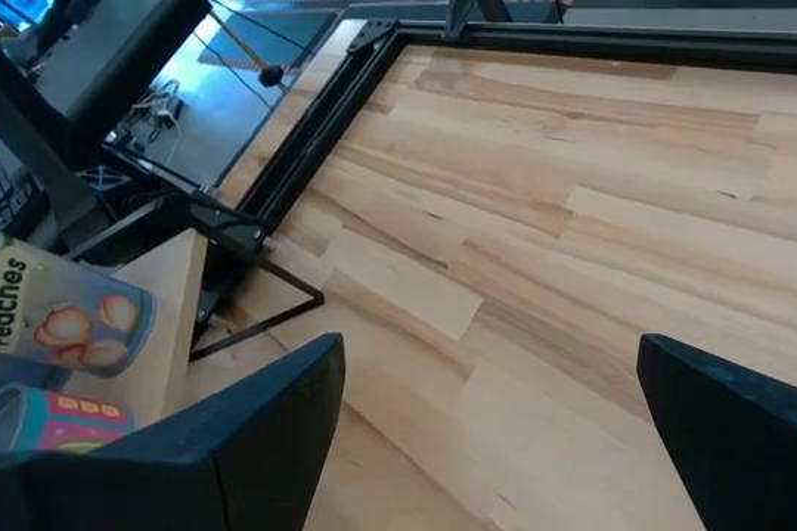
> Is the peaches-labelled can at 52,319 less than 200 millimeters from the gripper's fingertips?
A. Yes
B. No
B
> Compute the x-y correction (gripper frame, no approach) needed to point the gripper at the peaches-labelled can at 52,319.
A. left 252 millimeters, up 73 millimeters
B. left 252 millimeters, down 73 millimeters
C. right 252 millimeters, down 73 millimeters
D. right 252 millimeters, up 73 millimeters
B
